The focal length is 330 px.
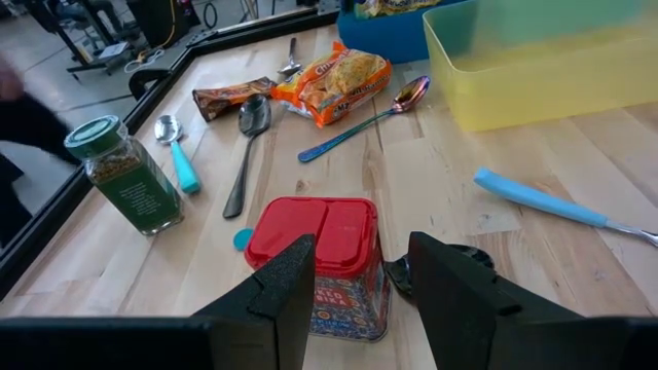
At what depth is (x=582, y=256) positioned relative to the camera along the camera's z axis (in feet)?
0.689

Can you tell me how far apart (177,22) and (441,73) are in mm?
5078

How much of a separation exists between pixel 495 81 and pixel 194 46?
651mm

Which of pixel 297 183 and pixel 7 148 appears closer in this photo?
pixel 297 183

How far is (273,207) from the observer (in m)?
0.188

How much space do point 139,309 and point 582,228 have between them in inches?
12.99

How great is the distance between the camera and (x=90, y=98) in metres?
3.461

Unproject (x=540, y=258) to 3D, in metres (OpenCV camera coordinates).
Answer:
(0.136, 0.046, 0.215)

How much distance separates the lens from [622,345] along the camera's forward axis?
3.5cm

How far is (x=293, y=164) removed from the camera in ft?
1.152

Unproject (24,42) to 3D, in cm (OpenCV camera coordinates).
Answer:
(-440.3, -208.5, 472.4)

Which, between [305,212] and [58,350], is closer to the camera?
[58,350]

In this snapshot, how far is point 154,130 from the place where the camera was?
0.495 m

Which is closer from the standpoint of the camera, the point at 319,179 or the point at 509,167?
the point at 509,167

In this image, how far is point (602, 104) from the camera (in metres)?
0.296

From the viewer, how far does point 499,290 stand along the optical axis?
6.6 cm

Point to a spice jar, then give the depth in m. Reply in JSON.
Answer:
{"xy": [124, 175], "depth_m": 0.278}

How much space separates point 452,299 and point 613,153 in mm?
281

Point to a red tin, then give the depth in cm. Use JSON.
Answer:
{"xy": [327, 252], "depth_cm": 15.7}
